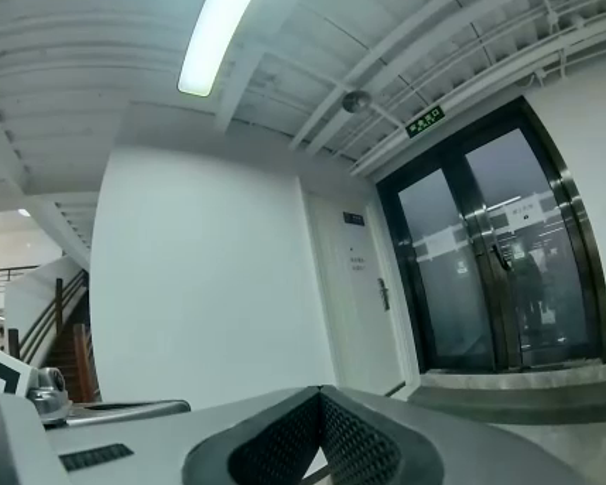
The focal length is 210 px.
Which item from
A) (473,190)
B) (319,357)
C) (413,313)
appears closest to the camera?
(319,357)

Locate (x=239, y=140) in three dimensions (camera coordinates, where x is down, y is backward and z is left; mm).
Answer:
(-833, -1681, 515)

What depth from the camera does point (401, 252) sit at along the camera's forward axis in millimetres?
2326

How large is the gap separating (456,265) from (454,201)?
0.652 metres

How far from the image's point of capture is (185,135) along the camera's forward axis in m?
1.425

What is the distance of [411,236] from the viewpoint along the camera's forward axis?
90.44 inches

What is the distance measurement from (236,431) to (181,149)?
1.705 meters

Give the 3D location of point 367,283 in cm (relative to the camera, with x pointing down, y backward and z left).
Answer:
(38.5, -195.6, -62.5)

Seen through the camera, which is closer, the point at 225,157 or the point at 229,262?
the point at 229,262

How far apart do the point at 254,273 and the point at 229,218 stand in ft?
1.303

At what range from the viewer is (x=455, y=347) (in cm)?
170.3

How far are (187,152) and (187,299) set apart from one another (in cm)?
99.8

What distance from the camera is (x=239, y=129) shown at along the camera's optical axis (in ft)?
5.678

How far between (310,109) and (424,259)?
188.9cm

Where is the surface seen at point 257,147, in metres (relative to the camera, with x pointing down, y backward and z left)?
(-0.800, -1.764, 0.381)

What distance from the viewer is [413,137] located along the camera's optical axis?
153.3cm

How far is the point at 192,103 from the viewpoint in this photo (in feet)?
4.880

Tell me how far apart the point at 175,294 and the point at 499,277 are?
2.480 metres

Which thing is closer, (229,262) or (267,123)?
(229,262)

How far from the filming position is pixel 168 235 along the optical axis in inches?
44.31

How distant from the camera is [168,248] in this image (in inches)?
43.29

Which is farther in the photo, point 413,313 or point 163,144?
point 413,313

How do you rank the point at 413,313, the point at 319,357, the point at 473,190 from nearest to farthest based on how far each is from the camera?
the point at 319,357 < the point at 473,190 < the point at 413,313
